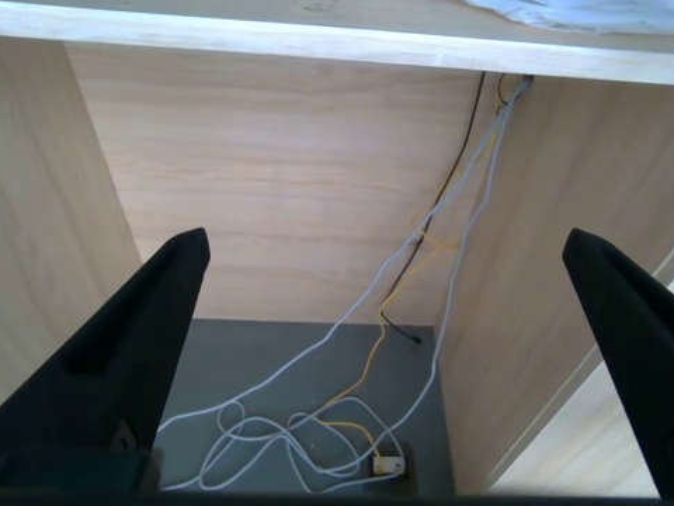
<question>Figure out whether the spot at pixel (40, 314) or the spot at pixel (579, 100) is nearer the camera.</question>
<answer>spot at pixel (579, 100)</answer>
<question>Range to the spot at pixel (516, 47)? Use mm. Leave out the unit.</question>
<answer>265</answer>
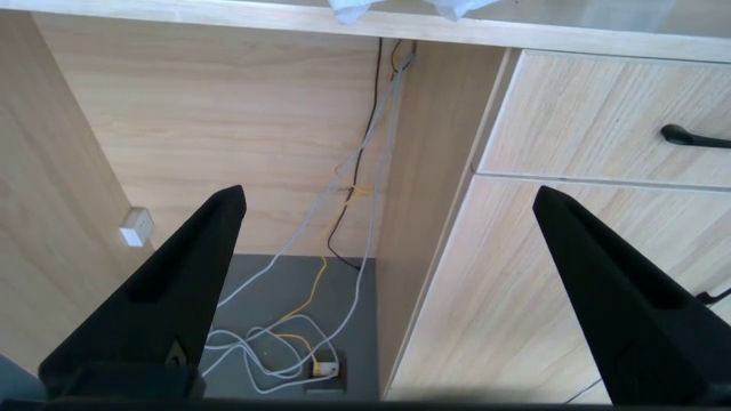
<question>Figure out whether the spot at pixel (295, 148) or the spot at pixel (155, 325) is nearer the camera.</question>
<answer>spot at pixel (155, 325)</answer>
<question>Range to the spot at pixel (468, 228)? Use mm. Leave out the unit.</question>
<answer>455</answer>
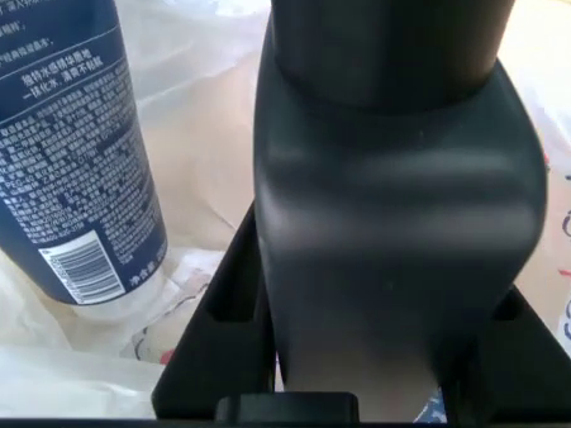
<question>Figure out whether the spot at pixel (328, 317) or the spot at pixel (123, 269) is nearer the camera.</question>
<answer>spot at pixel (328, 317)</answer>
<question>Range to the spot at pixel (106, 163)? Use mm. Leave out the unit.</question>
<answer>174</answer>
